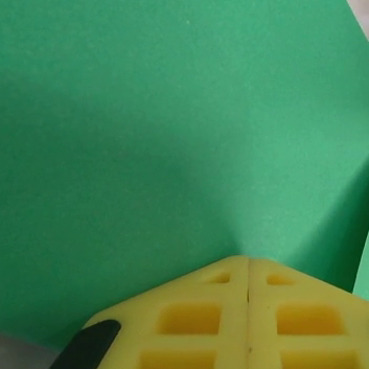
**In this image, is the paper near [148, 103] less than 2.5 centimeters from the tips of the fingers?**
no

